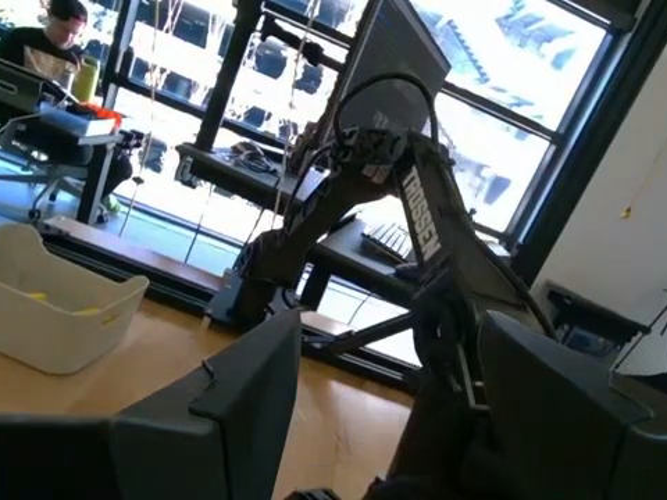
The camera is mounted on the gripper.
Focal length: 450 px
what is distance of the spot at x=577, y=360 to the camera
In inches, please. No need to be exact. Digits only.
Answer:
3
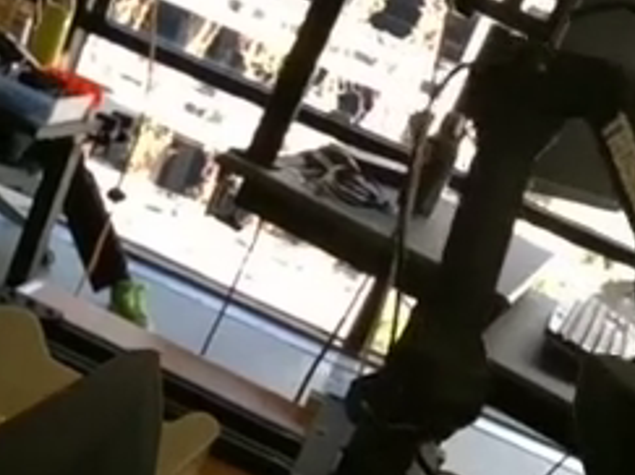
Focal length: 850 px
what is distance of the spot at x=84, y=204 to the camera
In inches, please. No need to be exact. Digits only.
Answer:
101
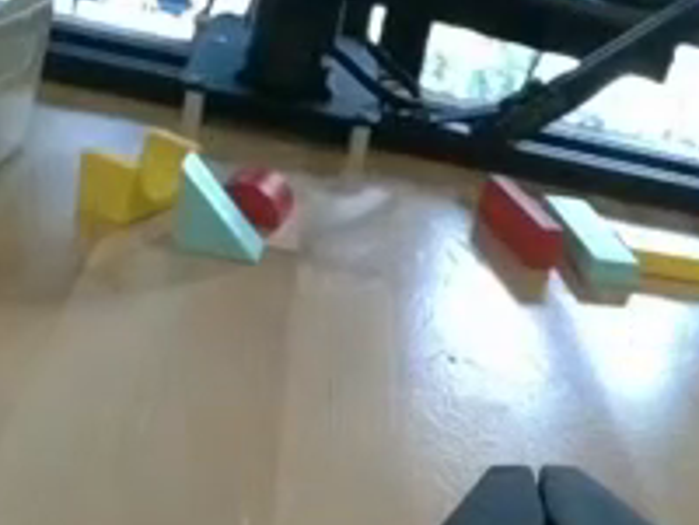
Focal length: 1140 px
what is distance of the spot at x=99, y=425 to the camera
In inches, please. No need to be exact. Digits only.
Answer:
16
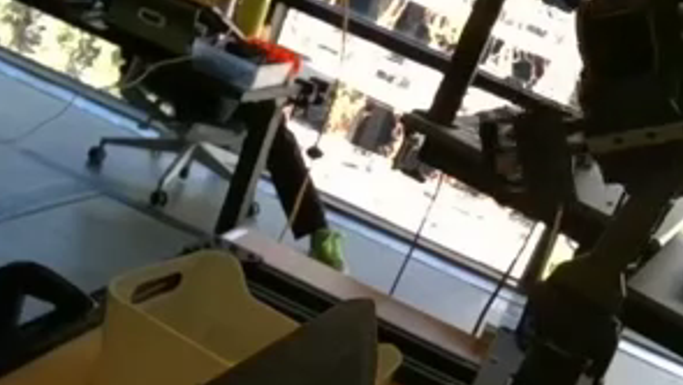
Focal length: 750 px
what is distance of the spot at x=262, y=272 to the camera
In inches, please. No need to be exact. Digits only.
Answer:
32
